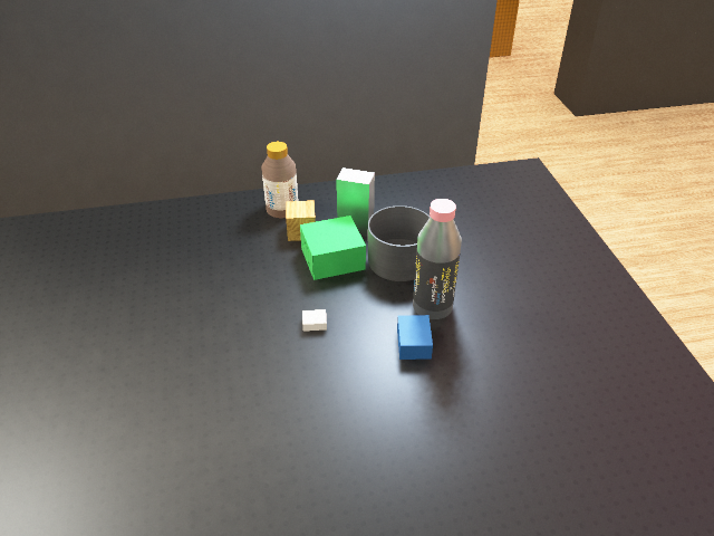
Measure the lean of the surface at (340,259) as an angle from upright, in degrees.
0 deg
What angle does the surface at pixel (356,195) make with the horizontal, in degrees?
90 deg
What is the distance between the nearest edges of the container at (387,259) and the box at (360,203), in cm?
2.4 centimeters
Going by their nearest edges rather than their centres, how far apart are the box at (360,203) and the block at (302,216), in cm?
3.3 centimeters
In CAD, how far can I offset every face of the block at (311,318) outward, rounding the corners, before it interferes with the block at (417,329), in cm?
9.1 centimeters
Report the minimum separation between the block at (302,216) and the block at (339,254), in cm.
1.4 centimeters
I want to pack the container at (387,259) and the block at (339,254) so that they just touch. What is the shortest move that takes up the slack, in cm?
0.7 centimeters
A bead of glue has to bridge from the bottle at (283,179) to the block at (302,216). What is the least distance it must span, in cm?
1.7 centimeters
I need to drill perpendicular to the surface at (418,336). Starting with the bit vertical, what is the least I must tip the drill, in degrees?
0 deg
